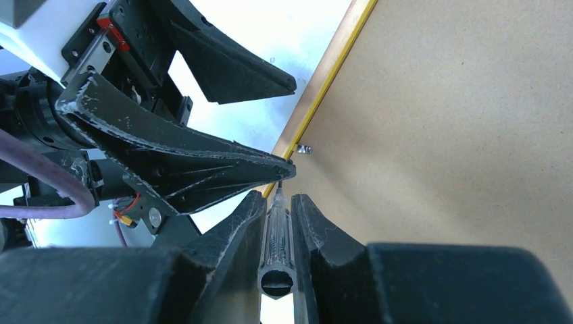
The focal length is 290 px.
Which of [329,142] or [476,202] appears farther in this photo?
[329,142]

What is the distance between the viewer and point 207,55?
0.693ft

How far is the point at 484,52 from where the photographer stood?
0.197 metres

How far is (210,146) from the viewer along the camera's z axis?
0.158 meters

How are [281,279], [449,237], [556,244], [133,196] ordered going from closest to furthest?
[281,279] < [556,244] < [449,237] < [133,196]

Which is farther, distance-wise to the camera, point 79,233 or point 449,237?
point 79,233

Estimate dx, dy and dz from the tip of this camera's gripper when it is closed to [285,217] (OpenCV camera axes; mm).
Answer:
(4, 6, -21)

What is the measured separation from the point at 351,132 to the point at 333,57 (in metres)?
0.067

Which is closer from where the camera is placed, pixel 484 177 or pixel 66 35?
pixel 66 35

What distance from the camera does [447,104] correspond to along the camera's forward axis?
0.212 metres

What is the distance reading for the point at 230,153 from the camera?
0.534ft

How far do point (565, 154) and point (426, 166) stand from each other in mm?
79

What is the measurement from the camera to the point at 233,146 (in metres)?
0.165

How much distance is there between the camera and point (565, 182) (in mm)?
178

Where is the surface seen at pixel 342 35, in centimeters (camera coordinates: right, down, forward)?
(5.0, -10.7, 24.7)

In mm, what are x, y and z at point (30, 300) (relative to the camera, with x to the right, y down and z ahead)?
(-26, 14, 29)

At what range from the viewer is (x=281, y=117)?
1.001ft

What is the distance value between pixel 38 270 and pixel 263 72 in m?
0.204

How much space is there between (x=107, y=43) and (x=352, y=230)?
0.227 metres

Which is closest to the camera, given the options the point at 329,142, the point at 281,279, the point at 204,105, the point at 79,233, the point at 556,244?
the point at 281,279

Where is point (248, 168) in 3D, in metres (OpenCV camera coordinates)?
(-0.021, 0.004, 0.177)

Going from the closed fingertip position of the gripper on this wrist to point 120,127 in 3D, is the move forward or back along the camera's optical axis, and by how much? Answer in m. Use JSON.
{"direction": "back", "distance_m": 0.020}

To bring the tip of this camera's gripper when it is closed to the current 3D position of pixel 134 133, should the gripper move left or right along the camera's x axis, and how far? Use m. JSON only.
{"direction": "left", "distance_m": 0.066}

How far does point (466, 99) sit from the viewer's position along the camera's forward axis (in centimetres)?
20.5

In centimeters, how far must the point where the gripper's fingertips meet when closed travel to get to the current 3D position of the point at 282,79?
11.0

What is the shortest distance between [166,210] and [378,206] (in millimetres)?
166

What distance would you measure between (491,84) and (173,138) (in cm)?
20.6
